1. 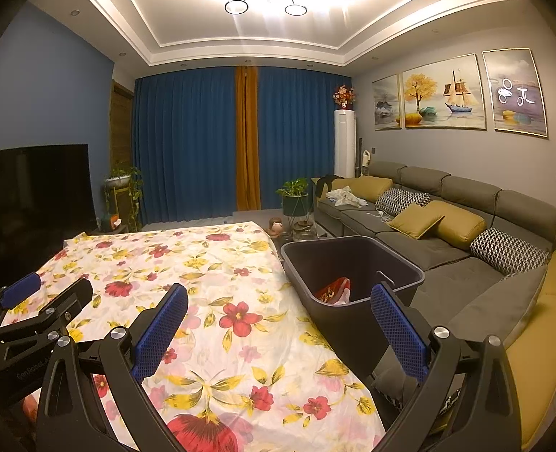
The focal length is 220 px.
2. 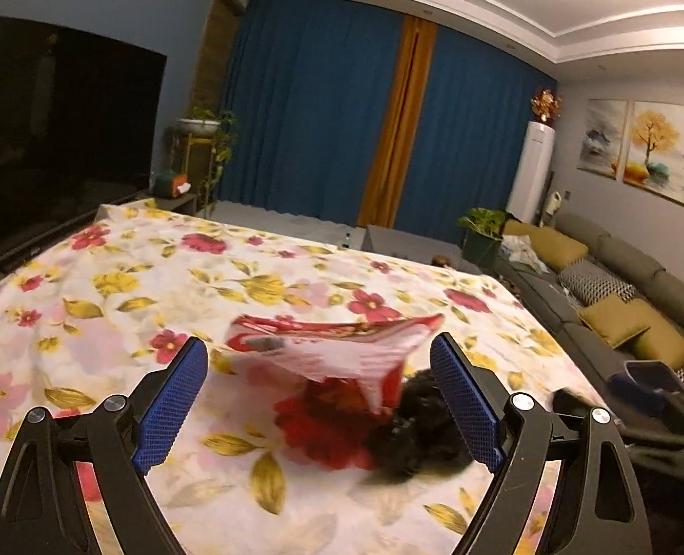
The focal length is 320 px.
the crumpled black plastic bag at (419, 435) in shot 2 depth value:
19 cm
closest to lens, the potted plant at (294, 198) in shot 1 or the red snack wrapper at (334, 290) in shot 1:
the red snack wrapper
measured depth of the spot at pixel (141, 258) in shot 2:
35 cm
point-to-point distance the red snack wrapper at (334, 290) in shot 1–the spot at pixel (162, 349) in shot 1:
46 cm
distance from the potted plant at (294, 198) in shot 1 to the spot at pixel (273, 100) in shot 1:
233 cm
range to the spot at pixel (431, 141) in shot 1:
192 cm
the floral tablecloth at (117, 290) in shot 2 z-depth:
28 cm
